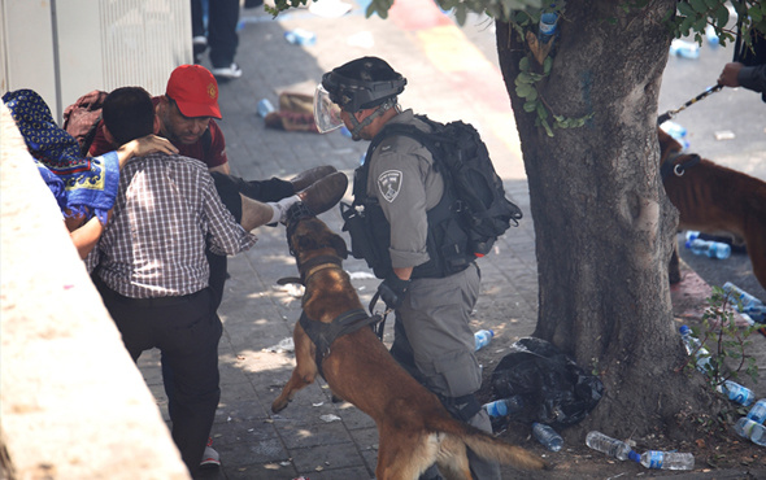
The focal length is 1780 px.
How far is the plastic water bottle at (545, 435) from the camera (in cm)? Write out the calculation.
Edges: (532, 424), (561, 449)
Real size ≈ 21.9 cm
Size in pixels = √((561 − 532)² + (449 − 424)²) = 38 px
Depth = focal length × real size / size in pixels = 1780 × 21.9 / 38 = 1025.8 cm
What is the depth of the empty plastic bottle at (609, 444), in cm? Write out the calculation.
Edges: (586, 436), (629, 454)
Real size ≈ 26.1 cm
Size in pixels = √((629 − 586)² + (454 − 436)²) = 47 px
Depth = focal length × real size / size in pixels = 1780 × 26.1 / 47 = 988.5 cm
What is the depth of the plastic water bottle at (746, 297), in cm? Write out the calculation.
Edges: (725, 282), (765, 306)
Real size ≈ 35.9 cm
Size in pixels = √((765 − 725)² + (306 − 282)²) = 47 px
Depth = focal length × real size / size in pixels = 1780 × 35.9 / 47 = 1359.6 cm
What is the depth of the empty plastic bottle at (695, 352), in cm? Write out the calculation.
Edges: (680, 326), (710, 370)
Real size ≈ 33.6 cm
Size in pixels = √((710 − 680)² + (370 − 326)²) = 53 px
Depth = focal length × real size / size in pixels = 1780 × 33.6 / 53 = 1128.5 cm
